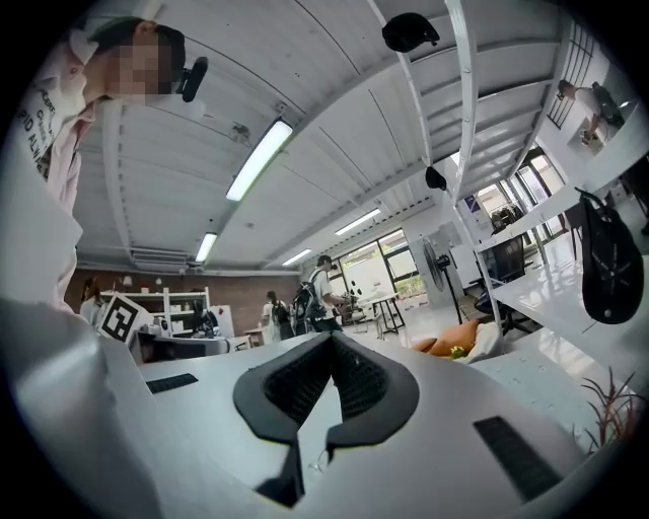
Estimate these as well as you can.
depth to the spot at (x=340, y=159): 2.11 meters.
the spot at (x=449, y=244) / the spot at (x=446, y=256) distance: 2.15 meters.
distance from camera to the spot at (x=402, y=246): 4.41 meters.
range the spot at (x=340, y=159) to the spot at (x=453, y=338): 2.61 meters.
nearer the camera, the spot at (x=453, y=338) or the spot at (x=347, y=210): The spot at (x=453, y=338).
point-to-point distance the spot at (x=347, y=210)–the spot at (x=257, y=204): 1.87 meters.
